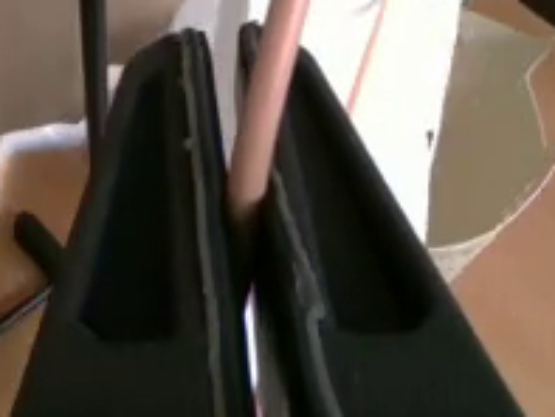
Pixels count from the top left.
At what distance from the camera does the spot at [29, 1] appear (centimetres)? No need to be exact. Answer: From the lens, the spot at [29, 1] is about 102cm away.
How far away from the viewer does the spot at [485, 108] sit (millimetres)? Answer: The spot at [485, 108] is at a depth of 1286mm.
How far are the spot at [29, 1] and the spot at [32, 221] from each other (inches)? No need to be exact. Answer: As the crow flies, the spot at [29, 1] to the spot at [32, 221] is 16in.
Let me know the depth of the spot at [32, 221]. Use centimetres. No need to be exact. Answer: The depth of the spot at [32, 221] is 133cm.
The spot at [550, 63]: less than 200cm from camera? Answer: Yep
